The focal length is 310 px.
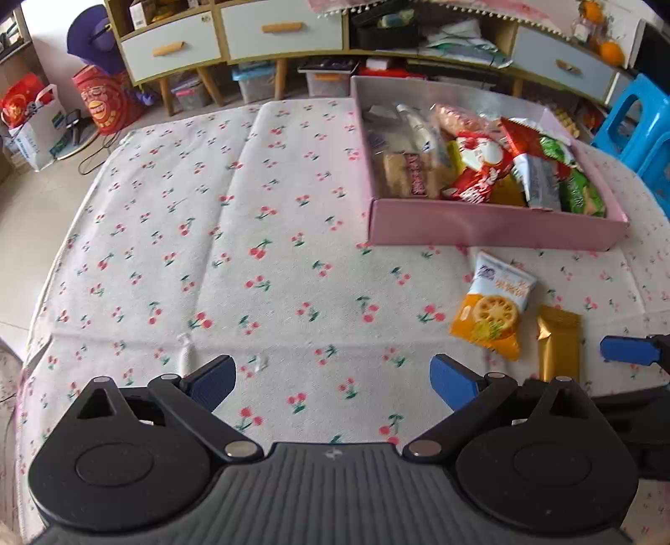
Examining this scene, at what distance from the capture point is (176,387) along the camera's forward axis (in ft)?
0.298

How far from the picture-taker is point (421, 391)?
171 mm

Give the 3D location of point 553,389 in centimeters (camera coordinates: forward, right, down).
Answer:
(7.6, 6.9, 3.3)

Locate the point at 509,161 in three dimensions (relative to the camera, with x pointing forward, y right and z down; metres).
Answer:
(0.187, 0.129, -0.090)

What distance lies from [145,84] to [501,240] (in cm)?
131.6

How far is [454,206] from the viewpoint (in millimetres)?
187

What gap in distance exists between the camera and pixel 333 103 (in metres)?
0.331

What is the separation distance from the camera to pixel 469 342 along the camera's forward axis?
18.4cm

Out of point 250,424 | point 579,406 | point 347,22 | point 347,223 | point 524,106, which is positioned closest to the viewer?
point 579,406

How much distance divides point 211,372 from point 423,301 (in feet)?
0.465

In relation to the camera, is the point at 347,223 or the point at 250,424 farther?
the point at 347,223

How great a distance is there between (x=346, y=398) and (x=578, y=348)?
16.9 cm

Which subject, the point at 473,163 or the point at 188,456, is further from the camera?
the point at 473,163

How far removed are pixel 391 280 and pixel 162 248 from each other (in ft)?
0.608

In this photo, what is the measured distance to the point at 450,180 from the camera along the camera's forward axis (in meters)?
0.222

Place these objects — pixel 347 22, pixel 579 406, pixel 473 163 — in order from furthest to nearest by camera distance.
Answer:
pixel 347 22, pixel 473 163, pixel 579 406

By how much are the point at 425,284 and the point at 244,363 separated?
13.0 cm

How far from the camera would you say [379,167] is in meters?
0.209

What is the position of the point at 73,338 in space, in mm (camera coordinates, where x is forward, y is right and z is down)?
(192, -218, 45)

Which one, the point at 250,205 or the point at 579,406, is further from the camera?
the point at 250,205

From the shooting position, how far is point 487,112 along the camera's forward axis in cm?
30.2

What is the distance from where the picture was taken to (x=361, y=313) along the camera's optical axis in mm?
198

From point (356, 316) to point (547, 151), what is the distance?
250mm
